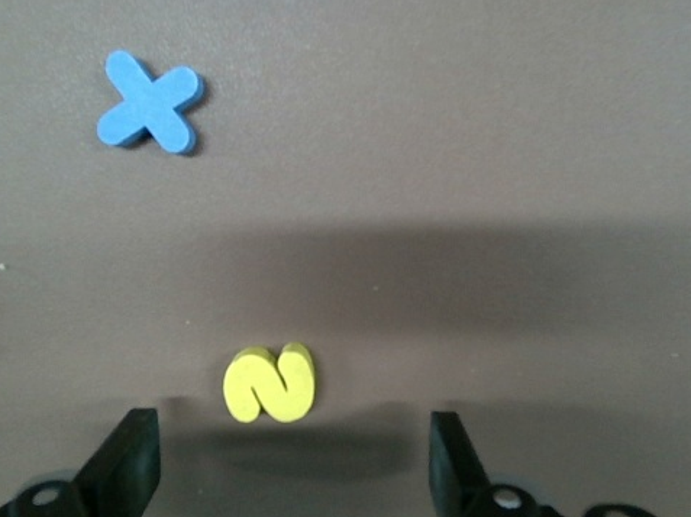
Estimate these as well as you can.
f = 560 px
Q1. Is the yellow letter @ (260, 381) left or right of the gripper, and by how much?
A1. 1.0 cm left.

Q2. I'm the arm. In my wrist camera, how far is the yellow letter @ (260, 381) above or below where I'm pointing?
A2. 1.9 cm up.

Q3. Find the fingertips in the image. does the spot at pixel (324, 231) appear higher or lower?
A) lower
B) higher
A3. B)

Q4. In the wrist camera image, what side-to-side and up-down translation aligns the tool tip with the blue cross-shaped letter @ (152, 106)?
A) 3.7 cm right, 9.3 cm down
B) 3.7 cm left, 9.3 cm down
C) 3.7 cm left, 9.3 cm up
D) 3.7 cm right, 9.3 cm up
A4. C)

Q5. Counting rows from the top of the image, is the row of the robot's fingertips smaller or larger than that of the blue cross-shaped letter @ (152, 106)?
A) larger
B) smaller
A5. A)

